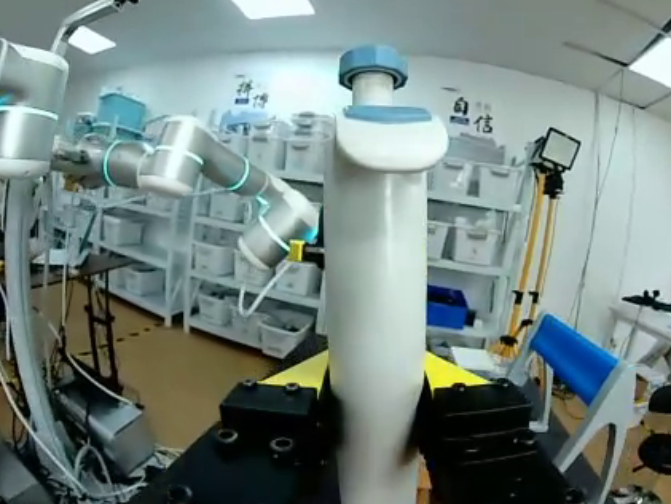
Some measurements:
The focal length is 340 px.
pixel (x=348, y=31) further than 11 feet from cam
True or false? Answer: False
Given pixel (x=235, y=300) and pixel (x=431, y=224), return the one closer to the camera. Answer: Pixel (x=431, y=224)
Find the depth of pixel (x=641, y=230). Answer: 6.8 feet
How far do you reckon pixel (x=235, y=300) is from pixel (x=431, y=224)? Answer: 5.2 feet
So how far away from us is pixel (x=614, y=181) in this picture? Answer: 7.0 feet
What is the depth value of pixel (x=319, y=315)? Answer: 7.5 feet
Tell me the distance from the viewpoint to pixel (x=623, y=257). Answer: 7.1 feet
